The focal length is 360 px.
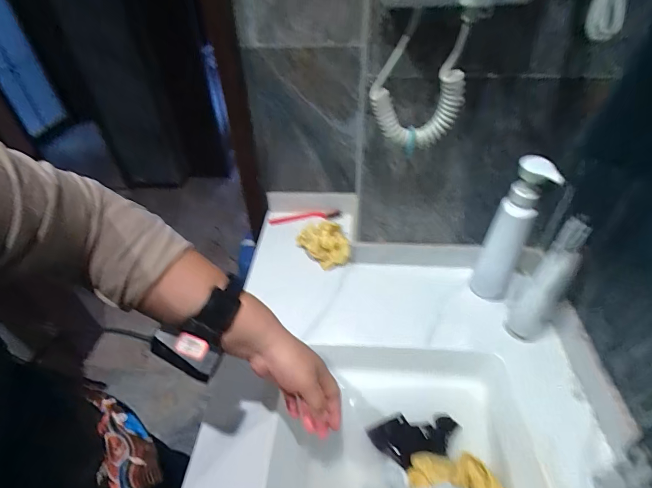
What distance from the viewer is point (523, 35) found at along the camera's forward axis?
17.25 inches

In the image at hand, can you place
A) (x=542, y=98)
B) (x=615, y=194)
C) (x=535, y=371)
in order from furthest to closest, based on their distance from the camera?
(x=535, y=371) > (x=542, y=98) > (x=615, y=194)

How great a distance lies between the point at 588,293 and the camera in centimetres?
49.5

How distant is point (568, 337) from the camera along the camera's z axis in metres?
0.538

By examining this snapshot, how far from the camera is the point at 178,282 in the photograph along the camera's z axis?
0.368 metres

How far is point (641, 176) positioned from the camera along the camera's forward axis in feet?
1.237

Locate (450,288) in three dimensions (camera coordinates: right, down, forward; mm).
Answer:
(226, 81, 657)

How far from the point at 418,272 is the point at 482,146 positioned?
0.253m

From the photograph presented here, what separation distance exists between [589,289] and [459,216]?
223 mm

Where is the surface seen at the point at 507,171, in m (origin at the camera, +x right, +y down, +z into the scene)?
(0.290, -0.116, 0.578)

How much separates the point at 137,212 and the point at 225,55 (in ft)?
1.471

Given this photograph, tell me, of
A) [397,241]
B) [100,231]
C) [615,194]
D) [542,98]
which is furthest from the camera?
[397,241]

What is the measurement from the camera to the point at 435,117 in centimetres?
47.4

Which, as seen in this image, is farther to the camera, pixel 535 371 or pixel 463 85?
pixel 535 371

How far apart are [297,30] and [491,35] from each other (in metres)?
0.302

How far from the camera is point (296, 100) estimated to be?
26.77 inches

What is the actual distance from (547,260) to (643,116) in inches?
8.24

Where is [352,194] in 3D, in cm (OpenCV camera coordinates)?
(6.0, -11.2, 81.4)

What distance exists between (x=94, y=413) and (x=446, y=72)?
0.542 meters

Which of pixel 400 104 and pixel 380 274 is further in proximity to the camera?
pixel 380 274

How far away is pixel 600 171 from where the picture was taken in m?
0.410

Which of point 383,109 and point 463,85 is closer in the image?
point 463,85

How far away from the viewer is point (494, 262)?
0.606m
